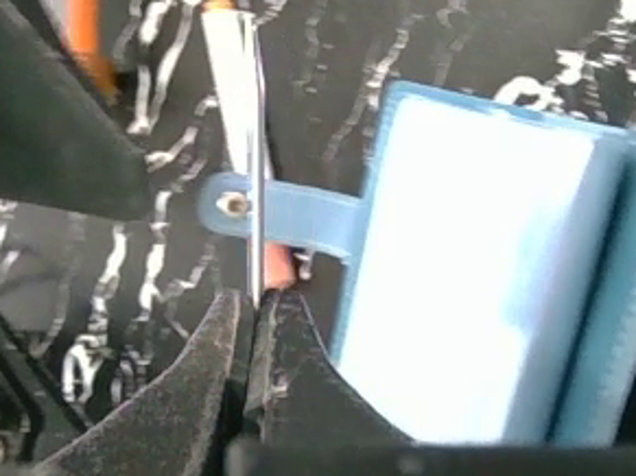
Work out how far the spot at [293, 225] is from the camera's viewpoint. Measure in millimeters. Leave out the unit.
=> 321
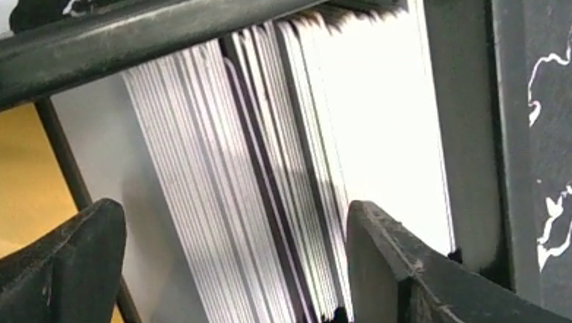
Work out how far the spot at [433, 37] is from the camera's viewpoint. Measure in millimeters. Leave out the unit.
=> 149
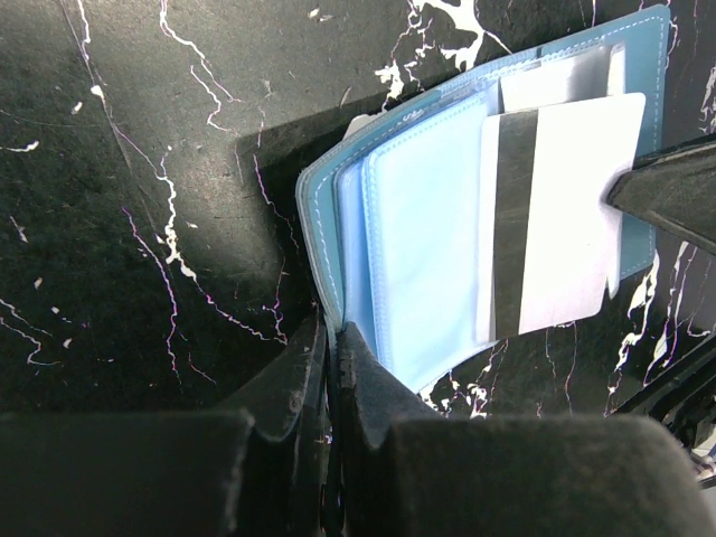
Work out how far the spot at [48, 124] is from the camera's viewpoint. Measure in millimeters. Leave out the unit.
=> 97
